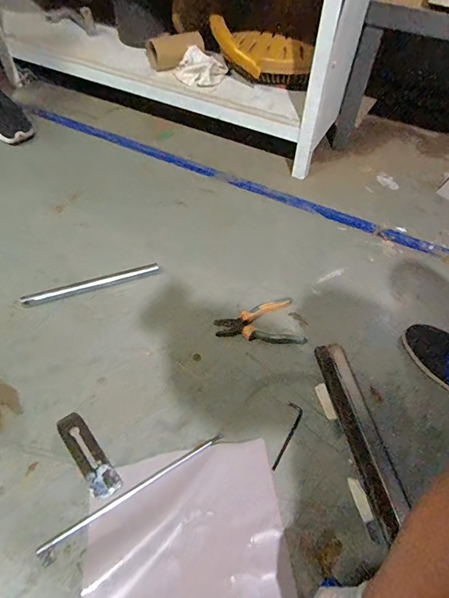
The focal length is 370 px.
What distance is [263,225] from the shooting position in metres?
0.99

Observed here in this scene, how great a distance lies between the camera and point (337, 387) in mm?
711

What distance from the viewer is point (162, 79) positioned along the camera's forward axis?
1164 millimetres

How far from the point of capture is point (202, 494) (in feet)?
2.00

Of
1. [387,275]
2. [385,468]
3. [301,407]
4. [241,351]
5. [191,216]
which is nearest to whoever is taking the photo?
[385,468]

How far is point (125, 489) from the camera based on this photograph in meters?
0.61

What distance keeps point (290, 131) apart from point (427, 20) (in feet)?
1.31

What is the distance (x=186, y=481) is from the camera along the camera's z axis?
618 mm

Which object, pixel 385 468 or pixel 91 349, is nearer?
pixel 385 468

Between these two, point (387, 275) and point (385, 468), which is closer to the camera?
point (385, 468)

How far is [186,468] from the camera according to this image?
2.056 feet

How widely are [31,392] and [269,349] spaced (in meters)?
0.47

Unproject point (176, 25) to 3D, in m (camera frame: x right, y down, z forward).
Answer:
(-0.150, -0.859, 1.174)

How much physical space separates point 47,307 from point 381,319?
0.72m

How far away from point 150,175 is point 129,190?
7.7 cm

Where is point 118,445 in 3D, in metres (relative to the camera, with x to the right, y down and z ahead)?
(-0.186, 0.258, 0.657)

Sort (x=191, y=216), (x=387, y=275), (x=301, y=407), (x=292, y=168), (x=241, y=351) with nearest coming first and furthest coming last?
(x=301, y=407)
(x=241, y=351)
(x=387, y=275)
(x=191, y=216)
(x=292, y=168)

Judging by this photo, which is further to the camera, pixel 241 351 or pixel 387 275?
pixel 387 275

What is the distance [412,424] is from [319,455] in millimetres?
174

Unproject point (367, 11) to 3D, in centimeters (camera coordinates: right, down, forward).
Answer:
(36.2, -72.8, 94.7)

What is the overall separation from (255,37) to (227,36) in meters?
0.08

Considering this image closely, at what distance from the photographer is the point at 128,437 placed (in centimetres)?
66.6

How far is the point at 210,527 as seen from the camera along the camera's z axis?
1.923 feet
